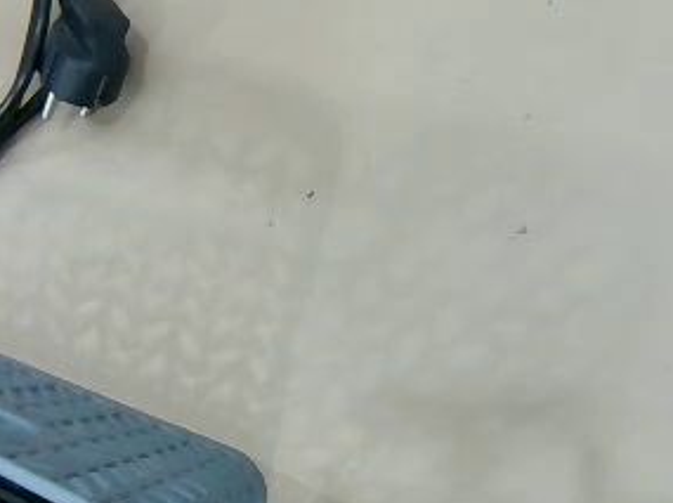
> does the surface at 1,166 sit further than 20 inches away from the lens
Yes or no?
no
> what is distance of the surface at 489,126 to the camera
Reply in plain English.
It's about 12.6 inches away.
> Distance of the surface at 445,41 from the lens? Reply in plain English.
It's about 12.8 inches away.
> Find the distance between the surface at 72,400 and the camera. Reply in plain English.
Roughly 13.0 inches.
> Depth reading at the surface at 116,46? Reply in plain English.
Somewhere near 13.2 inches.
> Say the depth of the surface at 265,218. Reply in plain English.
Approximately 13.4 inches.
